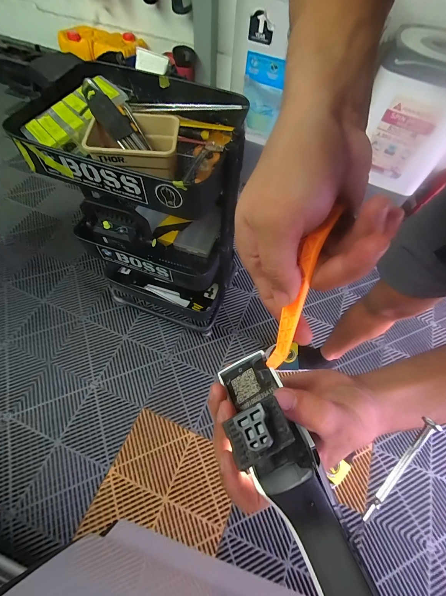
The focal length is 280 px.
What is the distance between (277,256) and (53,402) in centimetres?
107.6

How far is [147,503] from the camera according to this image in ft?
2.847

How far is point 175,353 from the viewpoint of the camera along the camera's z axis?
3.498ft

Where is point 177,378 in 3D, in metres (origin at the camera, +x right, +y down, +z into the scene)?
(-0.166, 0.293, 1.034)

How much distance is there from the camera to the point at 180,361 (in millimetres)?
1057

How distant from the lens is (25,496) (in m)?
0.844

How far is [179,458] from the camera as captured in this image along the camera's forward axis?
0.922 m

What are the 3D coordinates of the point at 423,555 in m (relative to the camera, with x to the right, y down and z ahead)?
(0.593, 0.755, 0.847)

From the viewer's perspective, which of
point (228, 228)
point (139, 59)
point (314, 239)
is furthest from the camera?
point (139, 59)

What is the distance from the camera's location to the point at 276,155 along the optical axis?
144mm

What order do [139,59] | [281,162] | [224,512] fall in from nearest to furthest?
[281,162] → [224,512] → [139,59]

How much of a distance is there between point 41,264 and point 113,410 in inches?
27.92

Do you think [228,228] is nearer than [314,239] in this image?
No

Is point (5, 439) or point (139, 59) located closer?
point (5, 439)

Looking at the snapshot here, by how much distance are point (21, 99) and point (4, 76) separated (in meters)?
0.181

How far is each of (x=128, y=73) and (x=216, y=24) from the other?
39.05 inches

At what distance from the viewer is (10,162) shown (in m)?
1.442

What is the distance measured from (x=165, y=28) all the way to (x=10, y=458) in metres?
1.854

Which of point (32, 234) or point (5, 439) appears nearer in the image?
point (5, 439)

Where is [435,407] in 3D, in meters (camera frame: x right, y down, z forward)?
(0.180, 0.092, 0.237)

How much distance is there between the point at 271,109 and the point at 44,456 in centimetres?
147.4

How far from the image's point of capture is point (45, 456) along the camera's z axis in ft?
2.932

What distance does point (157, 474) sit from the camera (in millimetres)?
900
